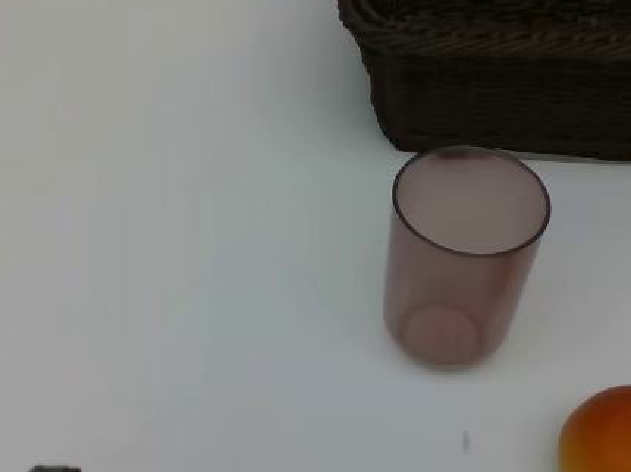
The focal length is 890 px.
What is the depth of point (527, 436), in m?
0.44
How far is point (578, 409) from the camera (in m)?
0.42
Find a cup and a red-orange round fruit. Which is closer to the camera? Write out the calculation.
Cup: at (468, 204), depth: about 43.5 cm
Red-orange round fruit: at (619, 439), depth: about 38.8 cm
Compare the depths: 38.8 < 43.5
Closer: red-orange round fruit
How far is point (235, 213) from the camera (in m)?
0.52
